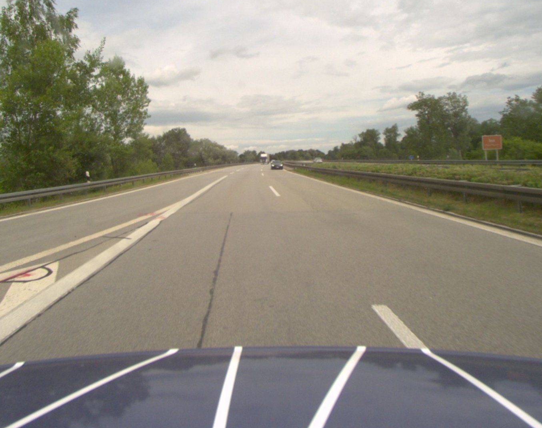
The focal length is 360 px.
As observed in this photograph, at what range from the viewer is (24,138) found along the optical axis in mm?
16264

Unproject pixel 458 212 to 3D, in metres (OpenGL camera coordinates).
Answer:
(4.81, 0.12, -10.09)

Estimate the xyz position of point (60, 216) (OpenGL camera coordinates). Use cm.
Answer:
(-721, -8, -1186)

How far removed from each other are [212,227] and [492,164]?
31.4 metres

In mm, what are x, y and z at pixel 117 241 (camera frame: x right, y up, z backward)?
(-3327, -573, -7657)

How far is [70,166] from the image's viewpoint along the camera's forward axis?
60.1 ft

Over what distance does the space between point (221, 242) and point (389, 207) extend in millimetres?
6491

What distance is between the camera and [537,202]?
7.77 metres

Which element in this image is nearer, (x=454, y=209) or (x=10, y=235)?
(x=10, y=235)

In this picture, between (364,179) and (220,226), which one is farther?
(364,179)

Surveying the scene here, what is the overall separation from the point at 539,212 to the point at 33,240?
1160cm

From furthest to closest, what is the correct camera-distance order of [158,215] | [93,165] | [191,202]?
[93,165] > [191,202] > [158,215]

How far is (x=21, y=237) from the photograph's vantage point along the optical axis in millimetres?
8543

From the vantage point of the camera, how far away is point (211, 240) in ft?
25.0

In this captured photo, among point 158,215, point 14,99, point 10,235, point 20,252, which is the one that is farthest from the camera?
point 14,99

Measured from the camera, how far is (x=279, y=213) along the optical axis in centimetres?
1090

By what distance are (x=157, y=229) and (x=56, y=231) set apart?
263cm

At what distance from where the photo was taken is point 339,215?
10.5m

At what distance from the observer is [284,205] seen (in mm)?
12766

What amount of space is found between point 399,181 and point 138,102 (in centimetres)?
2252

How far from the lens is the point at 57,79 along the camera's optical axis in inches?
628

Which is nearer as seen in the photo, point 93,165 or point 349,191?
point 349,191

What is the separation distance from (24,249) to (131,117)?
2342 centimetres
